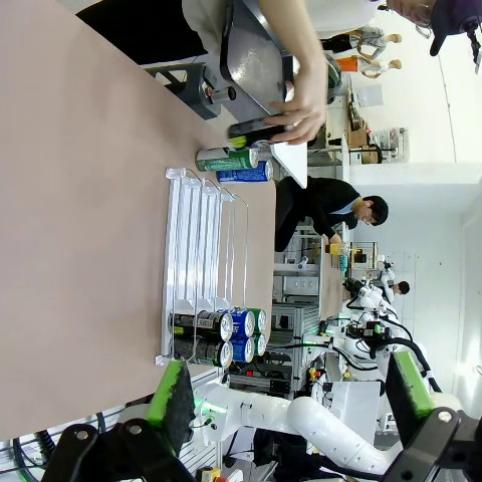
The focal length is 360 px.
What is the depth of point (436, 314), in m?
4.904
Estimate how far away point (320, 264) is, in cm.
251.9
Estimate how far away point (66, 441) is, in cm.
9.2
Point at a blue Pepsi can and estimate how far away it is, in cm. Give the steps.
Location: (242, 316)
Edges: (236, 308), (236, 336)
Apparent size = 336 - 308 = 28 px
True size: about 5.6 cm
Depth = focal length * true size / apparent size = 360 * 5.6 / 28 = 72.0 cm
